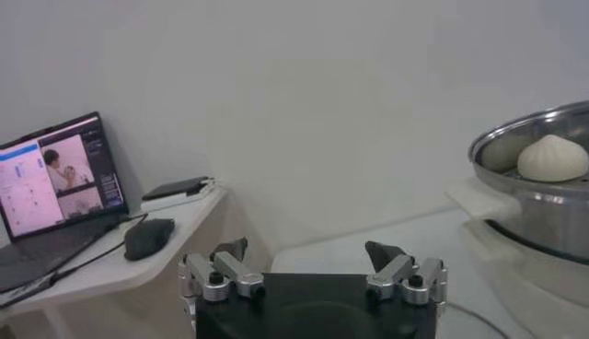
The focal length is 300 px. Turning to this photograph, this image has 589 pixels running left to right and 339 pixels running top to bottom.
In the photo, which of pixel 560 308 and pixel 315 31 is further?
pixel 315 31

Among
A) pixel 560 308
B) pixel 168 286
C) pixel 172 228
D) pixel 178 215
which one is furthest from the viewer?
pixel 168 286

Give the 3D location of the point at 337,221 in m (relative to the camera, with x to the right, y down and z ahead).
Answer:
(0.098, 0.120, 0.723)

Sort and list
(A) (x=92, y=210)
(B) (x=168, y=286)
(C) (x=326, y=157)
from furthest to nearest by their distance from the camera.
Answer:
(B) (x=168, y=286) > (A) (x=92, y=210) > (C) (x=326, y=157)

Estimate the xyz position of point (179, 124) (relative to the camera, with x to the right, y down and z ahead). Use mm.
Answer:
(-270, -107, 702)

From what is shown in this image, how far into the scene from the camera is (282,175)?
708 mm

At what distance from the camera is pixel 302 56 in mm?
632

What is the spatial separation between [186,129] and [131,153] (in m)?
0.161

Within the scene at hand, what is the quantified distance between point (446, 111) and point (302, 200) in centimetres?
36.9

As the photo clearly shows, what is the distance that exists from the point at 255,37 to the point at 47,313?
103.2 centimetres

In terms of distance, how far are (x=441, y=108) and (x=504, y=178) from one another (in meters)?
0.356

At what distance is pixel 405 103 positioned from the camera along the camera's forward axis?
0.635 meters

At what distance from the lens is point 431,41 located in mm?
599

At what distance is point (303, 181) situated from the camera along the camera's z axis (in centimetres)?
70.6

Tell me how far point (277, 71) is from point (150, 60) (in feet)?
0.942

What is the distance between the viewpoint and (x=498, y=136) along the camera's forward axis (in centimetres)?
44.0

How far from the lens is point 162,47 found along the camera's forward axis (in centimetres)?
65.8

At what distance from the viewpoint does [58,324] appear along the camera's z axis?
36.32 inches

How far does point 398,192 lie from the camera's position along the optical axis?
68.8 centimetres

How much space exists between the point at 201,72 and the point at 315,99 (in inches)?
10.16

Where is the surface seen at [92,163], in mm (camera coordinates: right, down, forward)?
(-486, -18, 717)

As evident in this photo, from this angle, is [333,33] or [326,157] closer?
[333,33]

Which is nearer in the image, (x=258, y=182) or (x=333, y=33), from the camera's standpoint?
(x=333, y=33)
